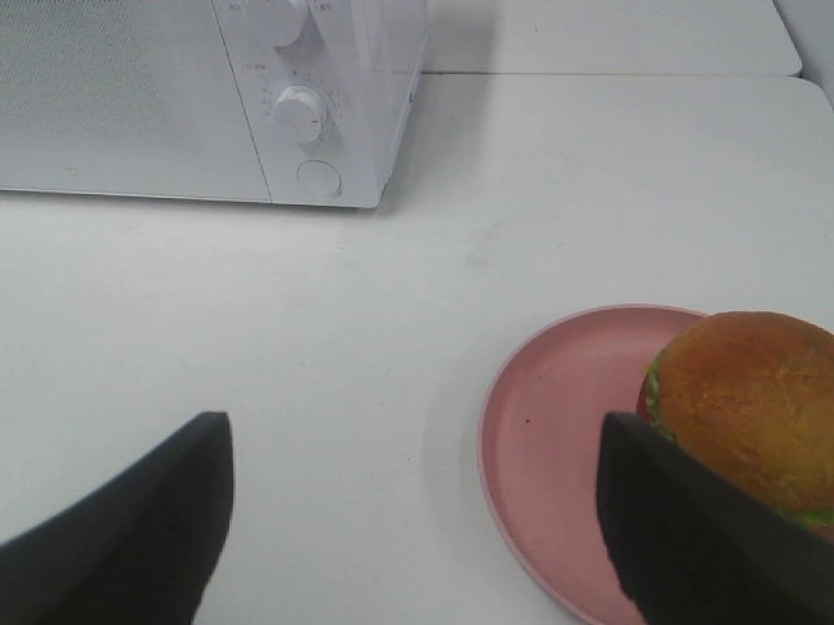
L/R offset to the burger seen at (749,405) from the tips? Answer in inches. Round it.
6in to the right

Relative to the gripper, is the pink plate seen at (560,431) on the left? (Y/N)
N

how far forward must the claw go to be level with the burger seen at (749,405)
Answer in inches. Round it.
6in

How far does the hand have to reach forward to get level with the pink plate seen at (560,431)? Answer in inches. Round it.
9in

